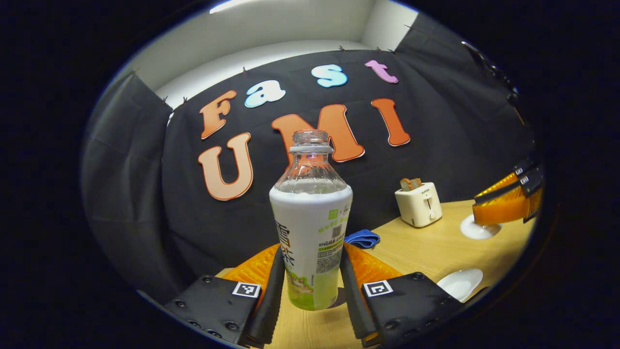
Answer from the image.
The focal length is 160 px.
Question: Report the depth value at the spot at pixel (258, 147).
Answer: 25.1 in.

Question: Camera-to-spot at pixel (412, 166) range?
Answer: 25.5 in.

Question: What's the z-distance of the spot at pixel (376, 150) from the camera?
Answer: 26.1 in.

Question: Along the viewing direction, how far away is the spot at pixel (302, 136)?
Answer: 3.8 in.

Question: How far off is the spot at pixel (293, 223) from whoever took this picture?
Answer: 3.5 in.

Question: What's the z-distance of the spot at pixel (324, 88) from the camera?
Answer: 28.2 in.

